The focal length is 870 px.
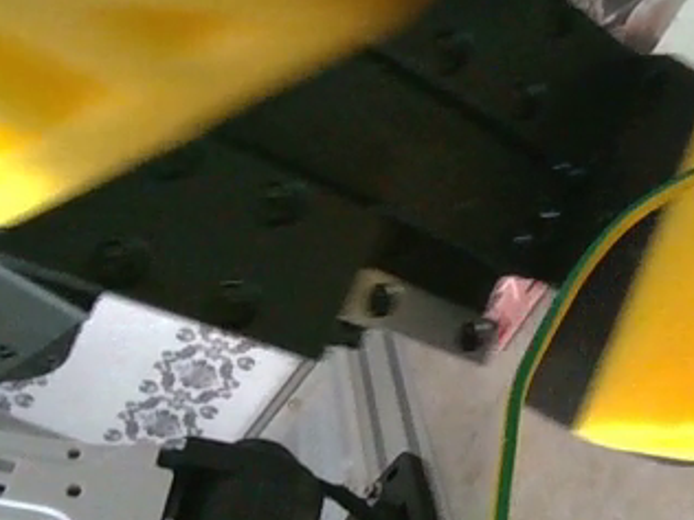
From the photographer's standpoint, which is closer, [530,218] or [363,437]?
[530,218]

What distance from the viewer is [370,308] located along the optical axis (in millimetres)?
142

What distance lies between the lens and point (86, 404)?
0.745 meters

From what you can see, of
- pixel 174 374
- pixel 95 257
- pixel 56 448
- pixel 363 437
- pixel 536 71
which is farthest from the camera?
pixel 174 374

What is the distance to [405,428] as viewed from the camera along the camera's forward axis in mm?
557

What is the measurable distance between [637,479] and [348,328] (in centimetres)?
26.8

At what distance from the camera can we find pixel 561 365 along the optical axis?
0.434 ft

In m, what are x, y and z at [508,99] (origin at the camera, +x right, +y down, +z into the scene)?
(0.025, -0.025, 0.132)

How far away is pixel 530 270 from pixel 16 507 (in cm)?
29.4

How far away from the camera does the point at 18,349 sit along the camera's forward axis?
0.745 ft

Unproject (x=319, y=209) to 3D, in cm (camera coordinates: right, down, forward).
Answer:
(-0.3, -0.7, 12.2)

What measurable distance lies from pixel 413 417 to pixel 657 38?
275 millimetres

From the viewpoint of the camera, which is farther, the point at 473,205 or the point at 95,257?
the point at 473,205

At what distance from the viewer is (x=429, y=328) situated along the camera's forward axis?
14.7 cm

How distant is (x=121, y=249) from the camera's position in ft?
0.367

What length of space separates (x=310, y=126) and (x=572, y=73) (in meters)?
0.045

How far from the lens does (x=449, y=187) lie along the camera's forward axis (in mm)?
134
